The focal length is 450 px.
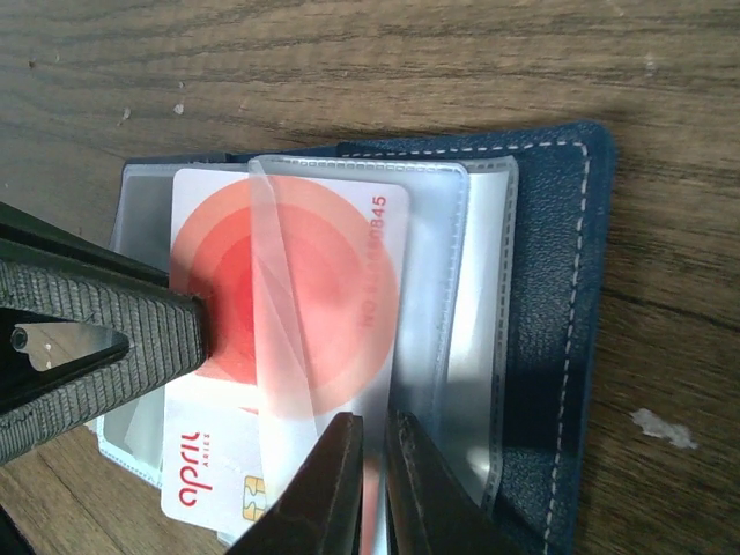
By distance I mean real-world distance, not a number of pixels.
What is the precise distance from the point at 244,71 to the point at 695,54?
112mm

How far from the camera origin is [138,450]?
0.440 ft

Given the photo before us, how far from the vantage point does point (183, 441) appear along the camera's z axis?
4.27 inches

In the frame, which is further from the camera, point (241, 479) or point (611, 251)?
point (241, 479)

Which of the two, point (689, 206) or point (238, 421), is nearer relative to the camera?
point (689, 206)

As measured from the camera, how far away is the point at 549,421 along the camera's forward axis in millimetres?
77

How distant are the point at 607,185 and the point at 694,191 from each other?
1.6cm

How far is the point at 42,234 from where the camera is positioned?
104 mm

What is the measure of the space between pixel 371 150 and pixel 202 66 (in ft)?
0.27

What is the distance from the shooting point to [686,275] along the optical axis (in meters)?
0.07

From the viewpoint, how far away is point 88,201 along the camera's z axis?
182 millimetres

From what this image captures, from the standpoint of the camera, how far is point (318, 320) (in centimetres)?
9.2

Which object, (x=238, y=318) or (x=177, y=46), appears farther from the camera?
(x=177, y=46)

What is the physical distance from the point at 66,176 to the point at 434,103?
0.566 feet

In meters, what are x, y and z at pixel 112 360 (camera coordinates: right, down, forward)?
(-0.055, 0.018, 0.096)

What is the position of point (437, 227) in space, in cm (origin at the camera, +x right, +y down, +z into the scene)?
(1.3, -0.9, 8.3)

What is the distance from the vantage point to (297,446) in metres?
0.10
